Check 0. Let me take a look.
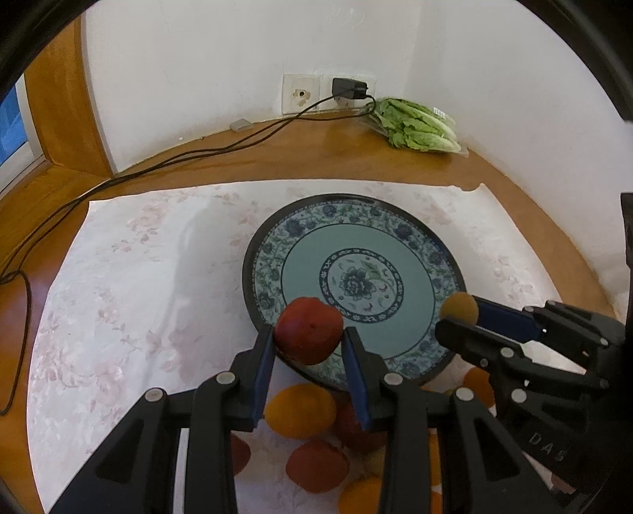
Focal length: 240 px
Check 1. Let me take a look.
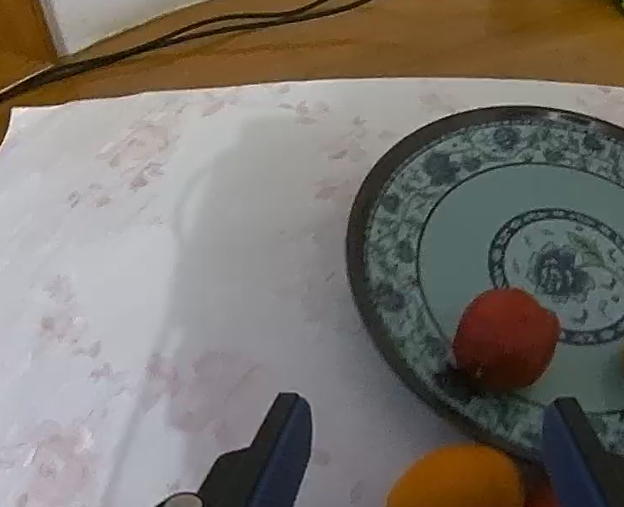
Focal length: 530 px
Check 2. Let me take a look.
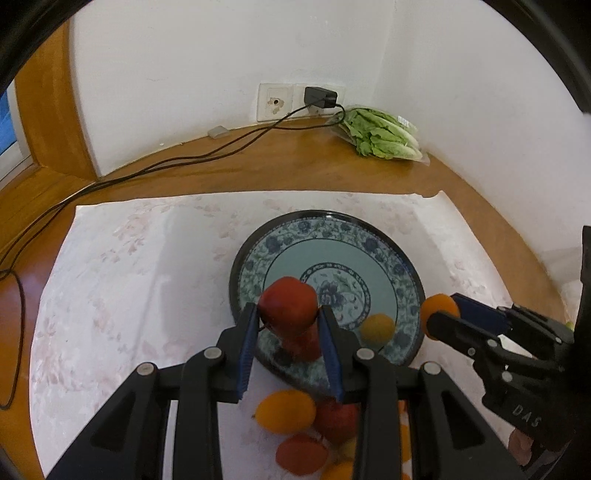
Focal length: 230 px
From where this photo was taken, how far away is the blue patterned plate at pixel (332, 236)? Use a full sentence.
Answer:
The estimated depth of the blue patterned plate at pixel (332, 236) from the camera is 22.5 centimetres.
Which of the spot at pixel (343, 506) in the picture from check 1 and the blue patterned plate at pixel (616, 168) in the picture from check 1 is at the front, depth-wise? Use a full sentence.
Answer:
In the comparison between the spot at pixel (343, 506) in the picture from check 1 and the blue patterned plate at pixel (616, 168) in the picture from check 1, the closer to the camera is the spot at pixel (343, 506) in the picture from check 1.
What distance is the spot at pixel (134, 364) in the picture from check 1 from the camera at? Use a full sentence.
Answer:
The distance from the camera to the spot at pixel (134, 364) in the picture from check 1 is 18.3 centimetres.
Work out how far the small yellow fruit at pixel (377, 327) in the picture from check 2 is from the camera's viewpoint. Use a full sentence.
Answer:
The small yellow fruit at pixel (377, 327) in the picture from check 2 has a depth from the camera of 15.1 centimetres.
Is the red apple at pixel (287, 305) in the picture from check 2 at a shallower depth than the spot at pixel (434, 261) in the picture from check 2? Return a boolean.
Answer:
true
